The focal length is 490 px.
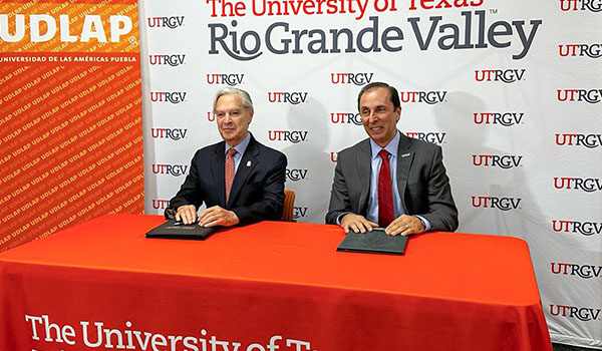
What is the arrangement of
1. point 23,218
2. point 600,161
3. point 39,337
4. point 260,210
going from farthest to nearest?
point 23,218, point 600,161, point 260,210, point 39,337

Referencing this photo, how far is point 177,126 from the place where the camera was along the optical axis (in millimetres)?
3688

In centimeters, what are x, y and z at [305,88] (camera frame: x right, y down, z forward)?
(3, -60, 343)

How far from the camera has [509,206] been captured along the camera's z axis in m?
3.21

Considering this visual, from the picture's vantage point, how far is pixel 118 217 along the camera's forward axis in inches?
99.7

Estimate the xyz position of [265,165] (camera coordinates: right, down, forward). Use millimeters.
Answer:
(-205, -55, 2854)

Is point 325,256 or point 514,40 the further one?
point 514,40

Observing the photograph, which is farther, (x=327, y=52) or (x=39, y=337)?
(x=327, y=52)

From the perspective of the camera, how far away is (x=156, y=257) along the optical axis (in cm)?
183

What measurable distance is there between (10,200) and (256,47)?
207 centimetres

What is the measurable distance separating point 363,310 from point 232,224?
3.11 ft

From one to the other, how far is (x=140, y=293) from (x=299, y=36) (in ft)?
7.33

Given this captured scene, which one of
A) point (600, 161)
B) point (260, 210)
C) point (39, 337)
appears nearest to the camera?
point (39, 337)

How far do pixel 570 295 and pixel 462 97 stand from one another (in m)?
1.45

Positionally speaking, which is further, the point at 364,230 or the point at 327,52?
the point at 327,52

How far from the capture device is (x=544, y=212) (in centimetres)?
315

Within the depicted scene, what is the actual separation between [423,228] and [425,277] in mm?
609

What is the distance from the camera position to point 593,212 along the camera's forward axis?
121 inches

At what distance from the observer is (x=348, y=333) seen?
1559mm

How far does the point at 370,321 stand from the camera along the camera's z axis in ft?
5.00

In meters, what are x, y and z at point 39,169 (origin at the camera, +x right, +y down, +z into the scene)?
(-1.88, -0.04, 3.56)

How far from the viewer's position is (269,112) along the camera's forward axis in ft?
11.6

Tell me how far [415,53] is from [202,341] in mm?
2305
